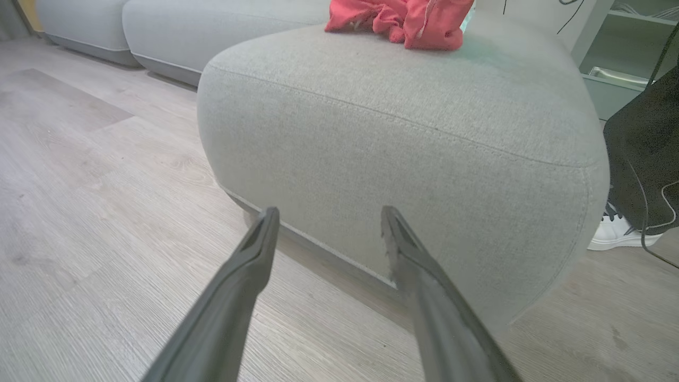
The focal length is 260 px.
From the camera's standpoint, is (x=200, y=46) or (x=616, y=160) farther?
(x=200, y=46)

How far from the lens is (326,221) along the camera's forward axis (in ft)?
1.17

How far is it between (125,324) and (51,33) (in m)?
2.42

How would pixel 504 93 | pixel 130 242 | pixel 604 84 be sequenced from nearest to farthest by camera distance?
pixel 504 93 < pixel 130 242 < pixel 604 84

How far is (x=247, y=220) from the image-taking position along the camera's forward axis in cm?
58.7

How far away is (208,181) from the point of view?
696 millimetres

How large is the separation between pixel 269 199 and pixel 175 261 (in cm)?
26.1

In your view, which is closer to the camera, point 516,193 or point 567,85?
point 516,193

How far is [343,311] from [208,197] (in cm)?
43.1

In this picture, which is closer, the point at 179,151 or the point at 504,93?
the point at 504,93

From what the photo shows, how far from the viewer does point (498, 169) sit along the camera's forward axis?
0.23 meters

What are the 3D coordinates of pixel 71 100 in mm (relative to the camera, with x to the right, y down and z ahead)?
(-1161, -360, 1083)

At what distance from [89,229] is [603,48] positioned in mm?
2017

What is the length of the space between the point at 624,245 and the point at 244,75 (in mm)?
876

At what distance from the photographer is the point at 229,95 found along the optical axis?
35.8 cm

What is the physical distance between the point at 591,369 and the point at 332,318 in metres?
0.42

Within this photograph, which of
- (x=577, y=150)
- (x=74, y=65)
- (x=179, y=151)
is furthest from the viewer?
(x=74, y=65)

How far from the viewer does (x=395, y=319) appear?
0.44 m

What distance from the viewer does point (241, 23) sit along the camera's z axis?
2.711 ft

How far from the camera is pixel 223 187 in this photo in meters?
0.49

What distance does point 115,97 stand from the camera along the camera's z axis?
110.4cm

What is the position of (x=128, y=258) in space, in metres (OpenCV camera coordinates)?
(-0.414, 0.150, 0.504)

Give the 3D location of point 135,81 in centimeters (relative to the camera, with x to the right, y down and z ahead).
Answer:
(-101.0, -50.4, 126.9)
